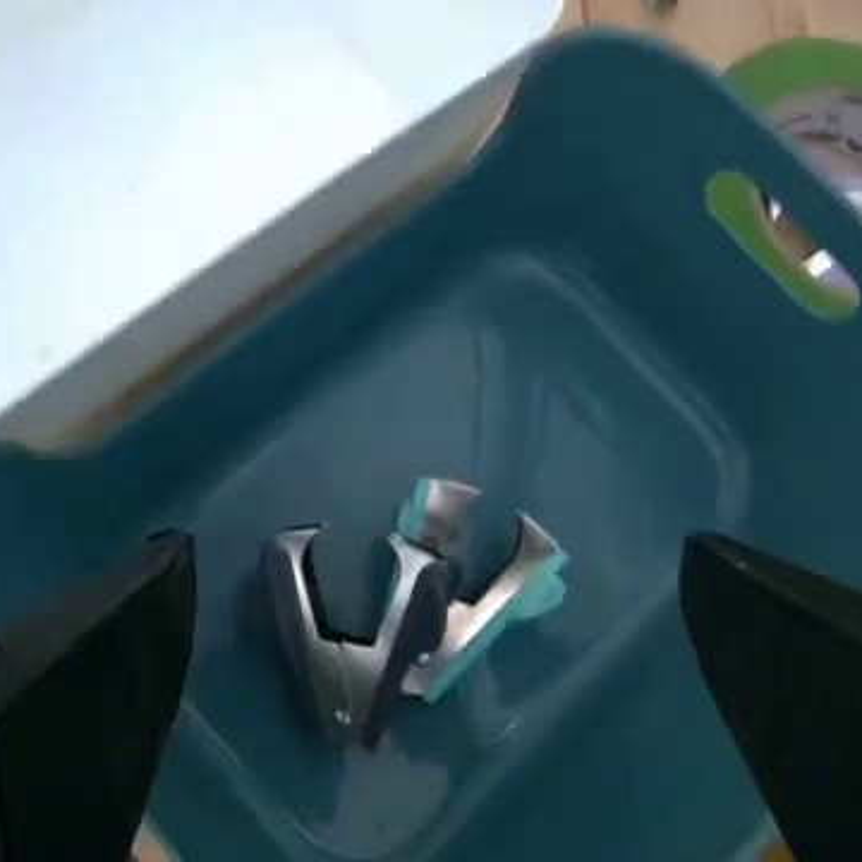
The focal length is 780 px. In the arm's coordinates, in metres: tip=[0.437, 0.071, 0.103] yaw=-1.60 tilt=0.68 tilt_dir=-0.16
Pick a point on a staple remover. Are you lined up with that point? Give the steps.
Staple remover: at (408, 609)
Where the gripper would land, going straight down: (385, 627)
Gap right in the image ≈ 0.005 m
Gap up in the image ≈ 0.004 m
Image right, in the arm's axes = (cos(yaw), sin(yaw)) = (cos(-1.60), sin(-1.60)) = (-0.029, -1.000)
Image up, in the arm's axes = (-sin(yaw), cos(yaw)) = (1.000, -0.029)
Move = gap right × image right + gap up × image up = 0.005 × (-0.029, -1.000) + 0.004 × (1.000, -0.029) = (0.004, -0.005) m
New position = tip + move = (0.437, 0.071) + (0.004, -0.005) = (0.441, 0.066) m
Length of the move = √(0.004² + (-0.005)²) = 0.006 m
Lined up (within 0.02 m)? 0.006 < 0.02, so yes
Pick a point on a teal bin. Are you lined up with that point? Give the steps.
Teal bin: at (851, 456)
Where the gripper would land, going straight down: (385, 627)
Gap right in the image ≈ 0.121 m
Gap up in the image ≈ 0.043 m
Image right, in the arm's axes = (cos(yaw), sin(yaw)) = (cos(-1.60), sin(-1.60)) = (-0.029, -1.000)
Image up, in the arm's axes = (-sin(yaw), cos(yaw)) = (1.000, -0.029)
Move = gap right × image right + gap up × image up = 0.121 × (-0.029, -1.000) + 0.043 × (1.000, -0.029) = (0.039, -0.122) m
New position = tip + move = (0.437, 0.071) + (0.039, -0.122) = (0.476, -0.051) m
Length of the move = √(0.039² + (-0.122)²) = 0.128 m
Lined up (within 0.02 m)? 0.128 ≥ 0.02, so no
